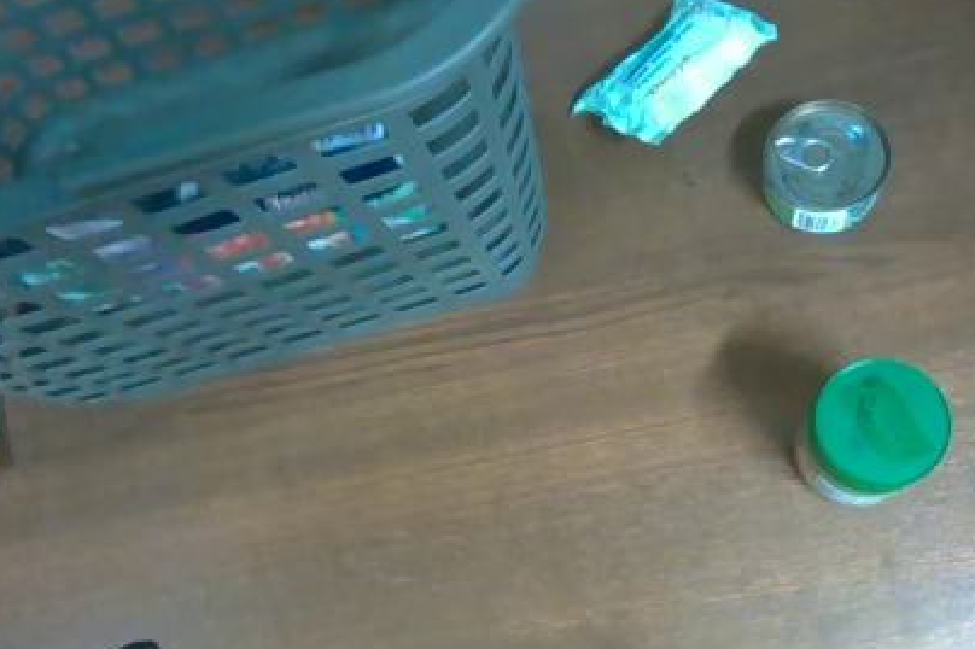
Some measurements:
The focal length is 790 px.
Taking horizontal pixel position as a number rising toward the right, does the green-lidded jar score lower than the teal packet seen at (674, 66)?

No.

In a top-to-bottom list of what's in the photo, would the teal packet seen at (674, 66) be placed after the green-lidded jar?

No.

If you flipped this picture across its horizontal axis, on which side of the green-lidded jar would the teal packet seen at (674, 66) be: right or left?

Left.

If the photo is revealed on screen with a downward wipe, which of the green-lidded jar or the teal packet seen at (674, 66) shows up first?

The teal packet.

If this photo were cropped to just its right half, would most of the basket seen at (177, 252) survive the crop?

No.

